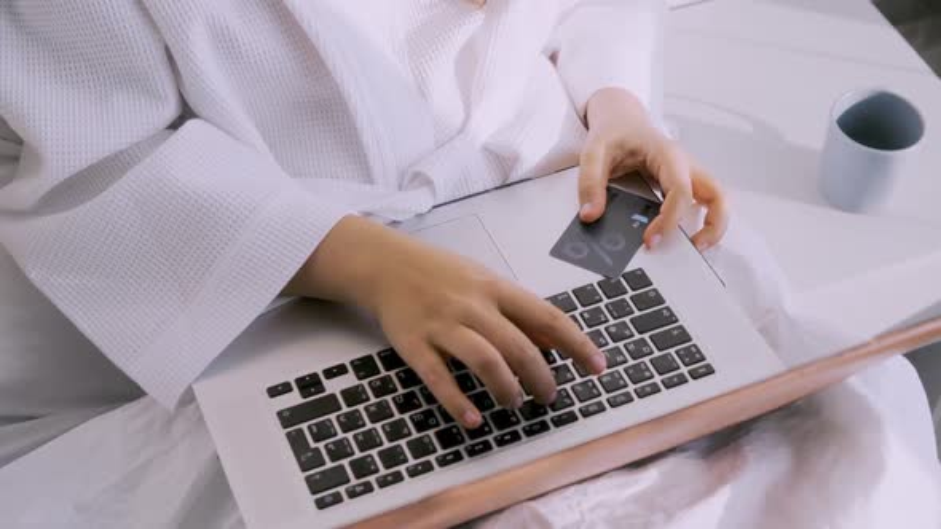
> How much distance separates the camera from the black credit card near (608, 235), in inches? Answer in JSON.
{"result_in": 45.1}
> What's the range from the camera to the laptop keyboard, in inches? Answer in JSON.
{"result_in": 40.6}
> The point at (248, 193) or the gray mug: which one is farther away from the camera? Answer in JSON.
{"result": "gray mug"}
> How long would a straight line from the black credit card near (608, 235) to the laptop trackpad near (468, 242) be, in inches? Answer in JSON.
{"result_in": 3.7}
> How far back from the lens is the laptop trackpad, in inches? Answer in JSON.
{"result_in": 45.1}
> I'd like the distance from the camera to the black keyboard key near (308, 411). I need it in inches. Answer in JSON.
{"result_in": 40.9}
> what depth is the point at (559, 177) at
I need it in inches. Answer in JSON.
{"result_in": 46.9}
